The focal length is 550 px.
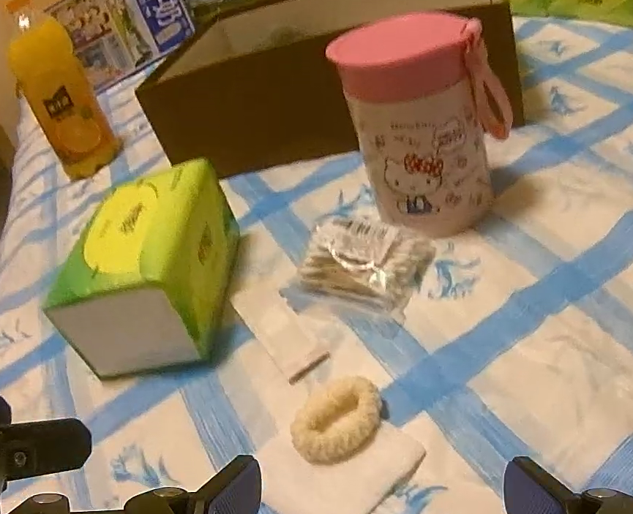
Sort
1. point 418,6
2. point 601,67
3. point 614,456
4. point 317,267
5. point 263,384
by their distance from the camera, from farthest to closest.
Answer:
point 418,6, point 601,67, point 317,267, point 263,384, point 614,456

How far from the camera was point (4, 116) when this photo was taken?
1.703m

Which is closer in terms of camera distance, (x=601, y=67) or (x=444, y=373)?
(x=444, y=373)

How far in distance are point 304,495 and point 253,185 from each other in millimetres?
319

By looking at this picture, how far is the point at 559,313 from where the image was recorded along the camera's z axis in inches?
11.43

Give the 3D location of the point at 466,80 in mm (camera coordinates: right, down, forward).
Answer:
(89, -112, 317)

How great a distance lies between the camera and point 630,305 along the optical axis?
0.906 ft

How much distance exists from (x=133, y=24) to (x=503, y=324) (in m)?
1.016

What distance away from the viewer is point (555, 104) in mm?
467

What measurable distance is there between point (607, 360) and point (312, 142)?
0.328m

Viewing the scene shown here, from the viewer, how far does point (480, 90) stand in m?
0.323

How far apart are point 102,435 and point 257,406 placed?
118mm

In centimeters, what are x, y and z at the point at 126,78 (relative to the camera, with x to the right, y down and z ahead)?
(-39.9, -37.9, 105.6)

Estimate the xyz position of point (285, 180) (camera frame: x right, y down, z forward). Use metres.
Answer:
(-0.029, -0.070, 0.498)

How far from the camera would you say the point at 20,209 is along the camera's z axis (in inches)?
27.97

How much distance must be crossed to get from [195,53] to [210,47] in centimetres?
4.2

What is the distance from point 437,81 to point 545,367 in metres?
0.175

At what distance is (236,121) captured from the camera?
493mm

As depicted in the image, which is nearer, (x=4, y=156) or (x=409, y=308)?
(x=409, y=308)

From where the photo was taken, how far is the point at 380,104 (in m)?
0.323

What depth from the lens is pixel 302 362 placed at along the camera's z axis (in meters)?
0.321

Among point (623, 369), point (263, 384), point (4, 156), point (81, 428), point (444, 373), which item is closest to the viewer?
point (81, 428)

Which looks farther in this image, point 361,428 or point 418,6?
point 418,6
